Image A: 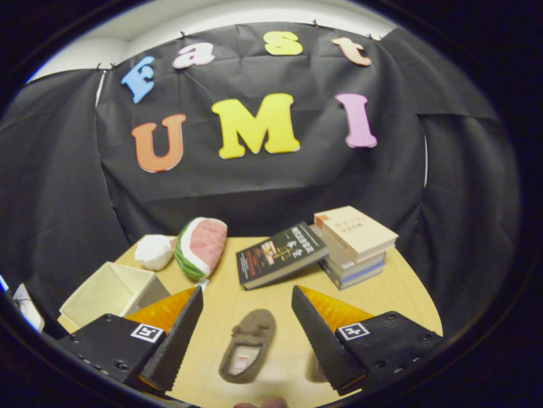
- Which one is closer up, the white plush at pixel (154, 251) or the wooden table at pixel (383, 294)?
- The wooden table.
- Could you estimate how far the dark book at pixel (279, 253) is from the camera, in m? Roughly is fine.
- Roughly 0.51 metres.
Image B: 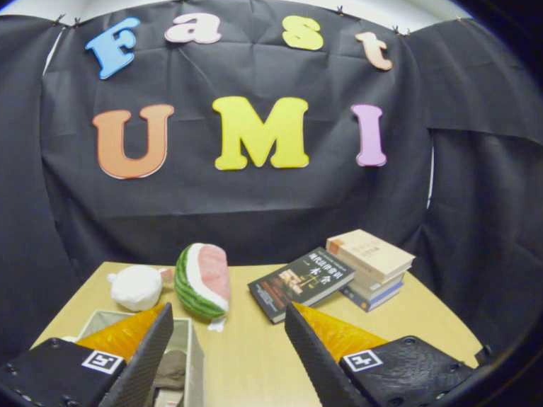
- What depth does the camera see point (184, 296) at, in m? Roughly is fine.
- Roughly 0.46 metres.
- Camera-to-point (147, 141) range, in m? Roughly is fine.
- Roughly 0.72 metres.
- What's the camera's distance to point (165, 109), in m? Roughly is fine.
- Roughly 0.72 metres.
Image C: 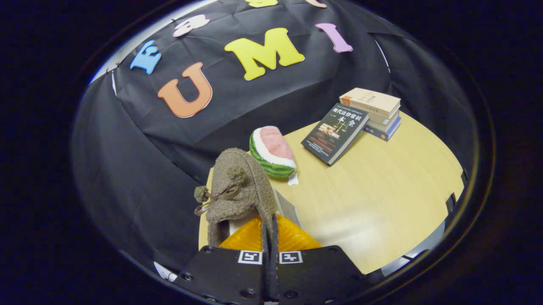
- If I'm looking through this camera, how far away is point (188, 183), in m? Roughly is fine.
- Roughly 0.84 metres.
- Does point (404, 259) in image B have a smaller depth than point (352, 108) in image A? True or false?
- True.
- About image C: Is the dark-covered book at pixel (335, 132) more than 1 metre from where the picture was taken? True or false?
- False.
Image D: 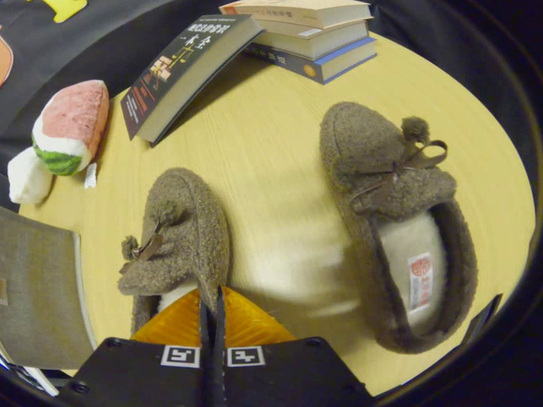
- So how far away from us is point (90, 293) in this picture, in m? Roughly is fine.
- Roughly 0.19 metres.
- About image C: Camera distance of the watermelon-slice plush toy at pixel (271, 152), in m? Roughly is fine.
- Roughly 0.46 metres.
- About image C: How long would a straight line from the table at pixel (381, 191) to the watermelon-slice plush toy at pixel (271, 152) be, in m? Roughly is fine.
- Roughly 0.39 metres.
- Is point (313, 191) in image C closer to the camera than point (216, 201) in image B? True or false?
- True.
